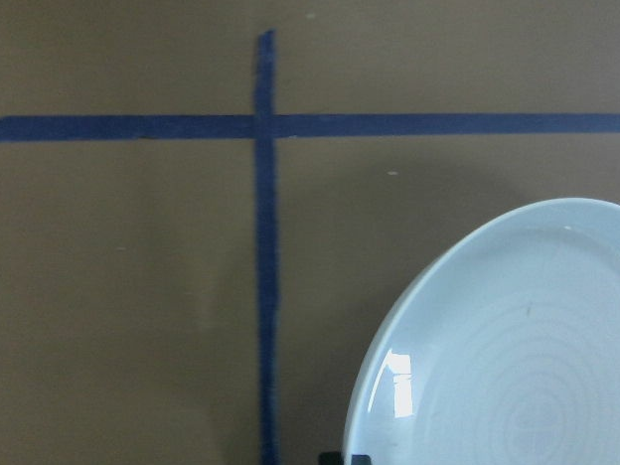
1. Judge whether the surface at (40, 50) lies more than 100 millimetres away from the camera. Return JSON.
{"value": true}
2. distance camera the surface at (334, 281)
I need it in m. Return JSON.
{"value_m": 0.206}
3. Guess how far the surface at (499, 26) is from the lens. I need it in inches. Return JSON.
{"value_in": 8.9}
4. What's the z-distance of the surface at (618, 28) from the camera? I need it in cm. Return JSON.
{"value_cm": 23.7}
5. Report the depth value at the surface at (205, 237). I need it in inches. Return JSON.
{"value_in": 7.6}
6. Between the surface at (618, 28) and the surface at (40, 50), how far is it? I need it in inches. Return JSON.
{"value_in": 10.7}
